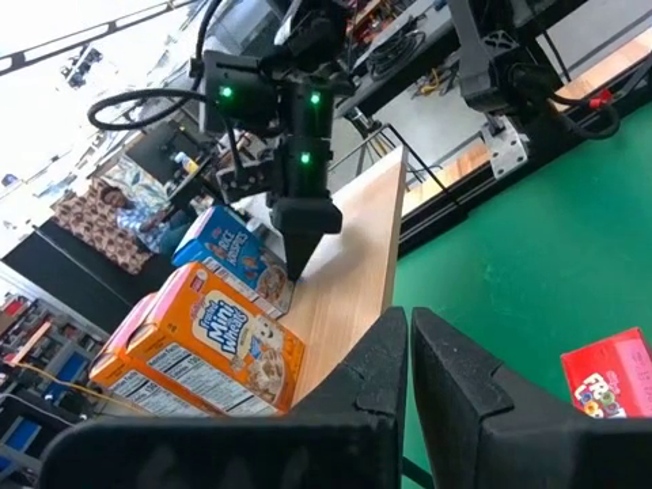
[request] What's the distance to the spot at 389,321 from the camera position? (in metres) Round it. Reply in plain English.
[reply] The estimated depth of the spot at 389,321 from the camera is 0.1 m.
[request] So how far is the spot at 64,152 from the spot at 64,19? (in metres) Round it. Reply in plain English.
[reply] The Euclidean distance from the spot at 64,152 to the spot at 64,19 measures 1.3 m.
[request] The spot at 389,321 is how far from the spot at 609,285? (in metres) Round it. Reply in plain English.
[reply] In the real scene, the spot at 609,285 and the spot at 389,321 are separated by 0.4 m, point to point.
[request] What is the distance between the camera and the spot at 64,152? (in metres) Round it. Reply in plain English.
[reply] The spot at 64,152 appears at a camera distance of 4.6 m.
